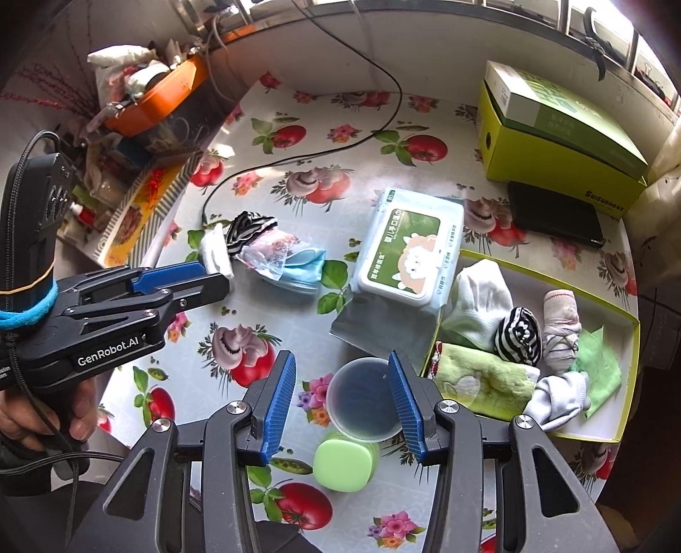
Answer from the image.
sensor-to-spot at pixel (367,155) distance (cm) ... 36.0
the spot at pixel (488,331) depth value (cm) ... 21.1
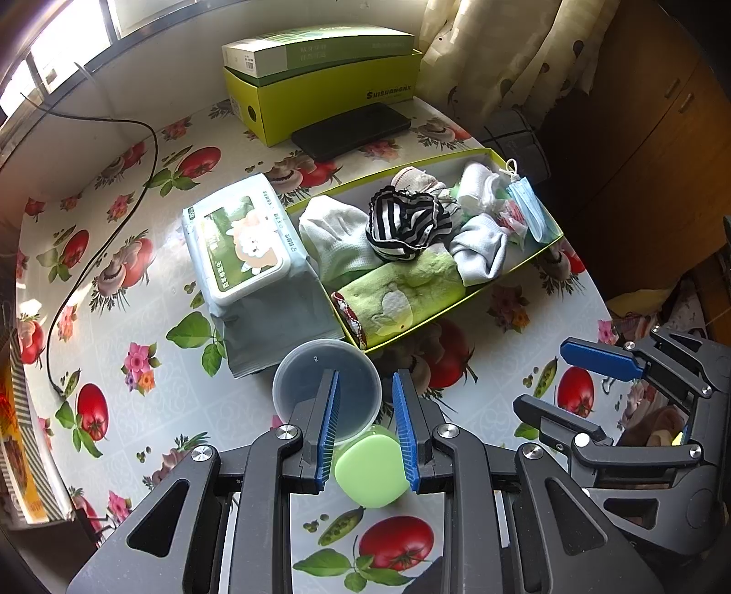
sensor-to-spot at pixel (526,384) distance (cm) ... 24.2
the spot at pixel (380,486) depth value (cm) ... 15.2
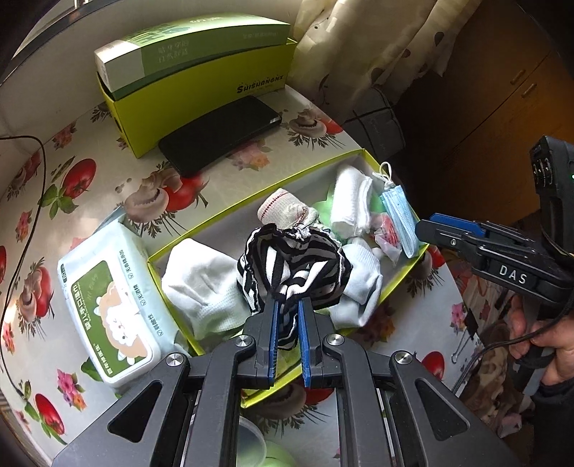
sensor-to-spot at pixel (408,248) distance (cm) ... 22.6
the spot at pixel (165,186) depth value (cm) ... 22.2
